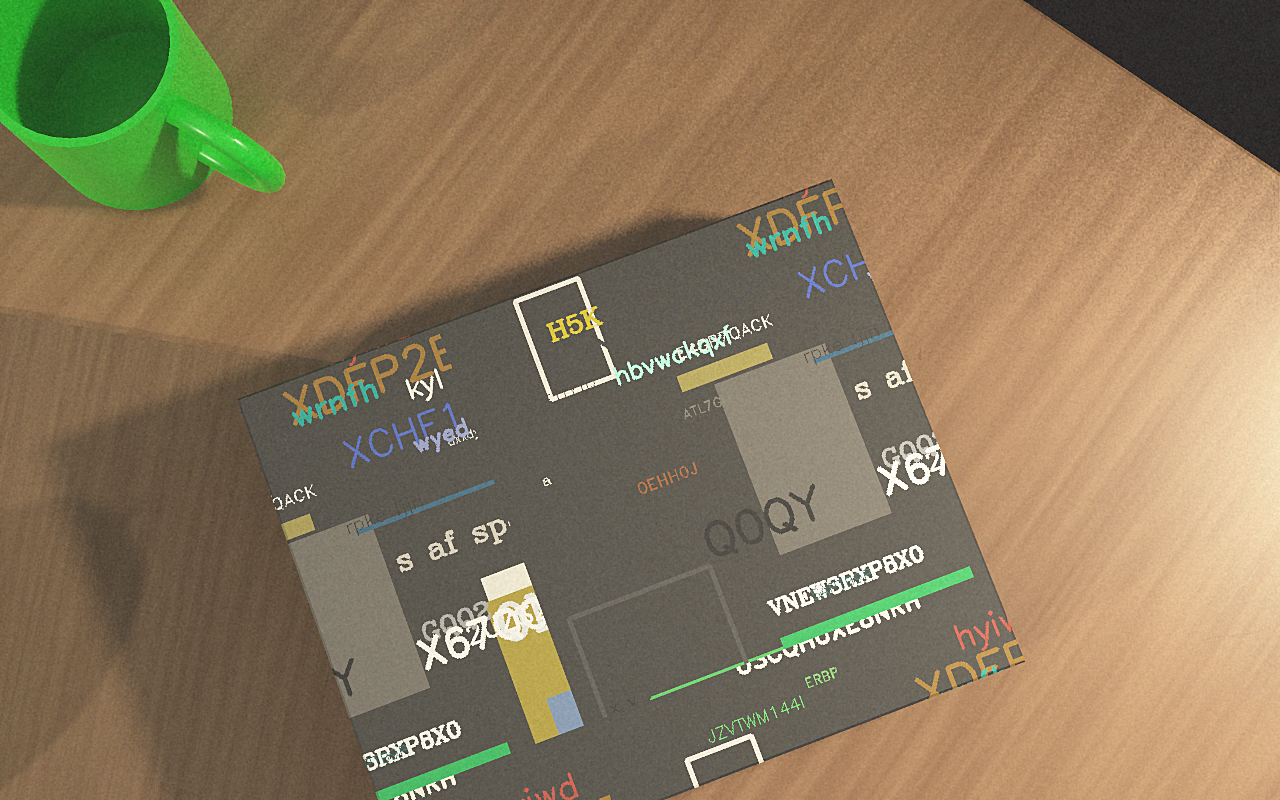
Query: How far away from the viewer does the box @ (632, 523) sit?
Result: 67.9 cm.
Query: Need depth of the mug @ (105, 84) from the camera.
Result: 76.3 cm.
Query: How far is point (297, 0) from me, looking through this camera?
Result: 77.1 cm.
